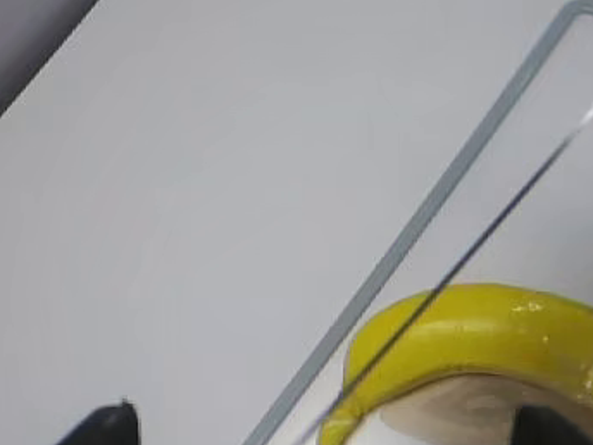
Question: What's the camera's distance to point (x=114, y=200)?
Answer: 414 mm

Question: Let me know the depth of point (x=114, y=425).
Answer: 108 mm

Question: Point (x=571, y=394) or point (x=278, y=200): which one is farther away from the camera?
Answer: point (x=278, y=200)

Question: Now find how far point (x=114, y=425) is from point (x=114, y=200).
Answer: 315 mm

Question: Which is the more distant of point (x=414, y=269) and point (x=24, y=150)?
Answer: point (x=24, y=150)

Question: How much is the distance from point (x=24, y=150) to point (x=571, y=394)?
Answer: 292 mm

